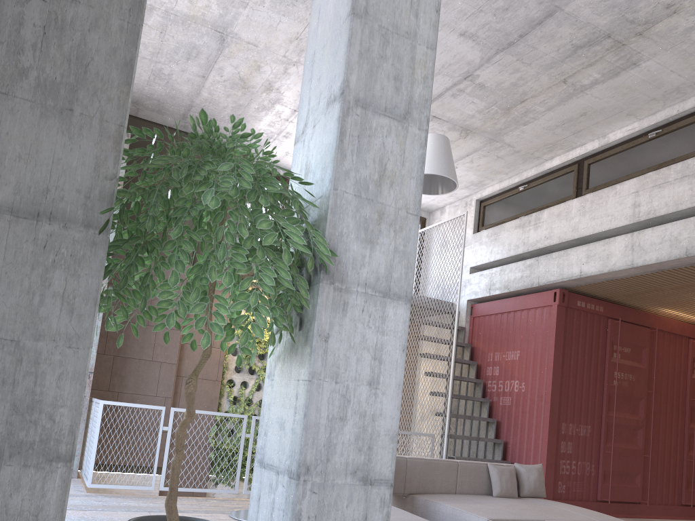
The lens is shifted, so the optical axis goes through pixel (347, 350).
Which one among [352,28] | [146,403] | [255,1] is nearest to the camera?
[352,28]

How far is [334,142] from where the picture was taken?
2.29 meters

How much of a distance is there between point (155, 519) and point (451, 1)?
5.49 meters

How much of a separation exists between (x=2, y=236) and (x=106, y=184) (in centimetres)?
34

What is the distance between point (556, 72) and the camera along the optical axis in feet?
21.5

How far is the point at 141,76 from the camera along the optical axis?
759 centimetres

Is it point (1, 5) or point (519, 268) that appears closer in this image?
point (1, 5)

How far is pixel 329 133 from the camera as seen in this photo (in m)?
2.36

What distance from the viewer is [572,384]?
8326mm

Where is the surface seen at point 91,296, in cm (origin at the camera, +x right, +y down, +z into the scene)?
(-80, -17, 185)

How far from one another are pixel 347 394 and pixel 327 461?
0.26 meters

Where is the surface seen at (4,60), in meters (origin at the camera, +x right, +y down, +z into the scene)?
(-1.02, -0.86, 1.78)

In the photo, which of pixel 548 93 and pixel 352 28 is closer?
pixel 352 28

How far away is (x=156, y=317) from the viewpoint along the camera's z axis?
230 centimetres

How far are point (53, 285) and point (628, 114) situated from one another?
744cm

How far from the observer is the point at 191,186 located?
191 cm

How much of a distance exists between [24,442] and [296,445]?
2.89 feet

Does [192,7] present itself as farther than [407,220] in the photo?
Yes

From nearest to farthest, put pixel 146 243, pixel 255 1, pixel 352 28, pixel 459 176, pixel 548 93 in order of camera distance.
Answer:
pixel 146 243 < pixel 352 28 < pixel 255 1 < pixel 548 93 < pixel 459 176

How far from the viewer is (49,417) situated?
5.85ft

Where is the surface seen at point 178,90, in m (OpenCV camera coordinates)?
(-2.23, -3.42, 7.84)

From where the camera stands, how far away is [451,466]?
6004 mm

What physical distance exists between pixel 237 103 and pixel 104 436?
16.1 ft
